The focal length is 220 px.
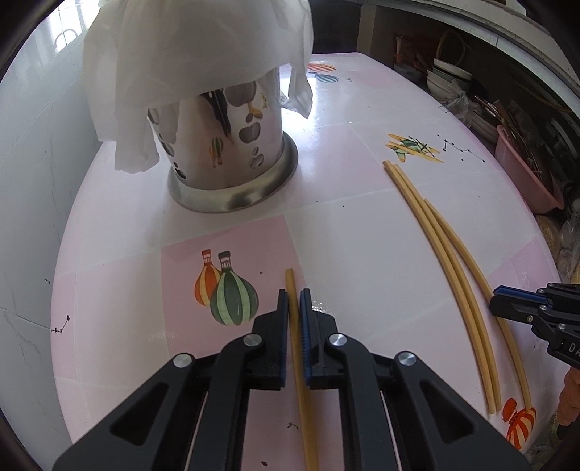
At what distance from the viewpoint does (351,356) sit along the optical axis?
0.069 meters

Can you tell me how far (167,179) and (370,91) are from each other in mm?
305

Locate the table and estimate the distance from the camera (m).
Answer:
[363, 236], 0.150 m

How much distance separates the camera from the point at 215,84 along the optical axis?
0.233 feet

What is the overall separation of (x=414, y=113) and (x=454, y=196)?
15.7 cm

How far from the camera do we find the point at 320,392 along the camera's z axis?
0.343 feet

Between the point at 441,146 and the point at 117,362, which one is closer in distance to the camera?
the point at 117,362

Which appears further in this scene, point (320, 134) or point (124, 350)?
point (320, 134)

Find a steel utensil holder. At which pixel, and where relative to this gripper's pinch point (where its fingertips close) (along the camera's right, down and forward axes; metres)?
(232, 163), offset (-0.038, -0.088, 0.006)

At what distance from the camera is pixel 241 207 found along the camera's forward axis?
0.161m

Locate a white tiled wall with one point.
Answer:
[29, 181]

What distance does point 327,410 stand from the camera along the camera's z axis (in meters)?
0.099

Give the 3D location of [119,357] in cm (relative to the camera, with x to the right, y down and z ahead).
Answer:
(-12.1, 8.0, 10.7)

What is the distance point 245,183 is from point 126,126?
0.097 meters

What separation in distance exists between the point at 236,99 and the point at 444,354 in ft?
0.658

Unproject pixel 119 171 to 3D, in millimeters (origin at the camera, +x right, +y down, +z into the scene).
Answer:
(-198, -84, 193)

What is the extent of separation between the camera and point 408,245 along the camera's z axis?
146mm

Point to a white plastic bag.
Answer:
(189, 54)

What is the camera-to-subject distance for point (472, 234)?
5.89 inches

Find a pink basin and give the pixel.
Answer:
(522, 174)

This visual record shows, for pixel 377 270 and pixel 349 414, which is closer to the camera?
pixel 349 414

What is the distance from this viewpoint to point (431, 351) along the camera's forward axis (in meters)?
0.111
